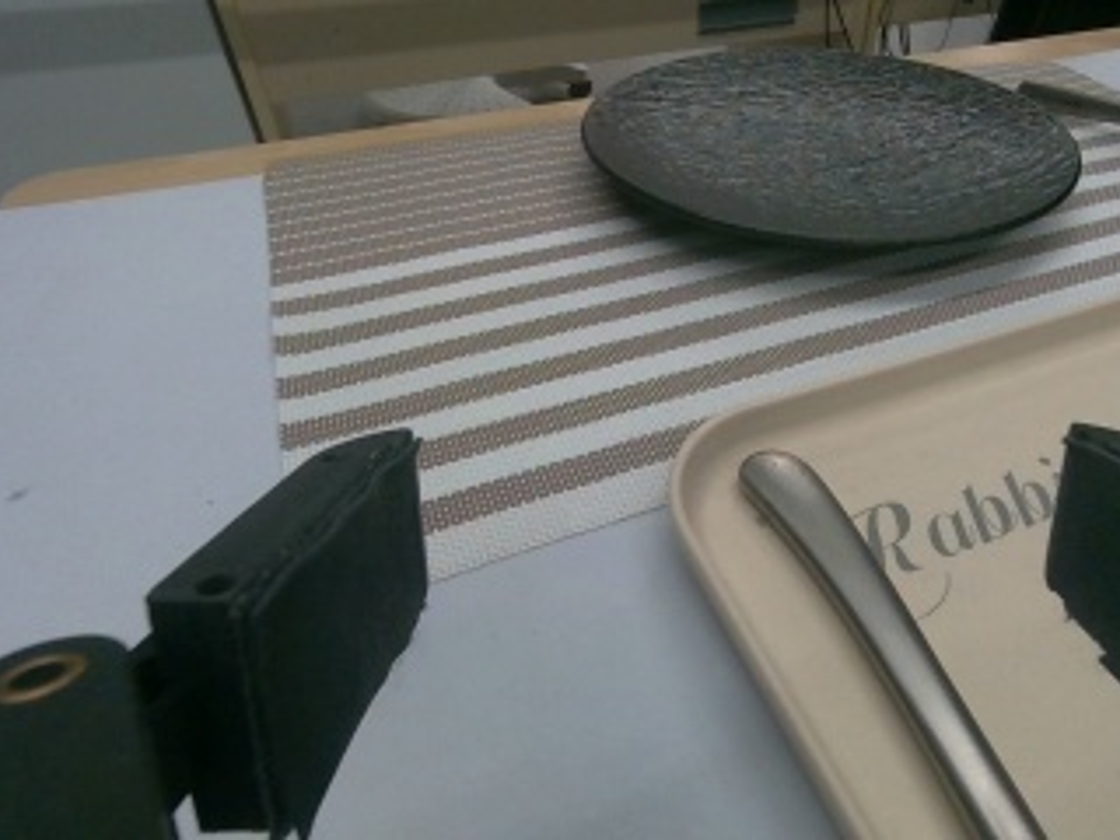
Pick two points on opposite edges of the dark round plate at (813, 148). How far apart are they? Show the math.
True span ≈ 19.8 cm
Opposite edges: (586, 124), (1077, 173)
Apparent span = √((1077 - 586)² + (173 - 124)²) = 493 px
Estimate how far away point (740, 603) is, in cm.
16.8
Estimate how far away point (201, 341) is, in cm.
24.6
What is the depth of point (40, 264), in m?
0.28
